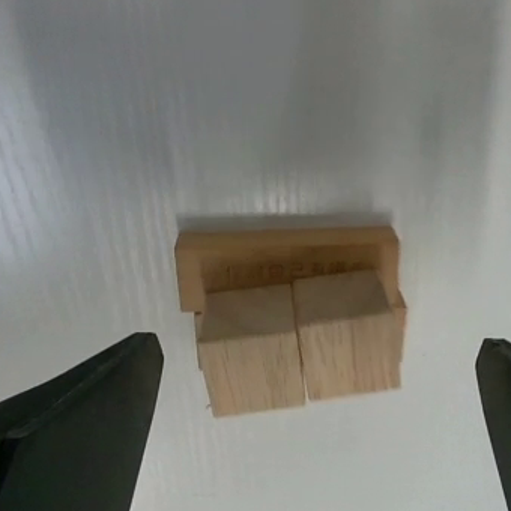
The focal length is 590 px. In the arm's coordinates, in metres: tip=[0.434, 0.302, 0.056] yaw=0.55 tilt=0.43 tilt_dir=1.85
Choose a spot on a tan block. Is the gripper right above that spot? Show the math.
Tan block: pixel (248, 353)
Where the gripper would land: (295, 260)
Error right in the image ~ -0.017 m
Error up in the image ~ -0.016 m
Image right, in the arm's axes = (cos(yaw), sin(yaw)) = (cos(0.55), sin(0.55)) = (0.853, 0.523)
Image up, in the arm's axes = (-sin(yaw), cos(yaw)) = (-0.523, 0.853)
Move = error right * image right + error up * image up = -0.017 * (0.853, 0.523) + (-0.016) * (-0.523, 0.853) = (-0.006, -0.023) m
New position = tip + move = (0.434, 0.302) + (-0.006, -0.023) = (0.428, 0.279) m
Distance to move = sqrt((-0.006)**2 + (-0.023)**2) = 0.024 m
Lined up (within 0.02 m)? 0.024 >= 0.02, so no
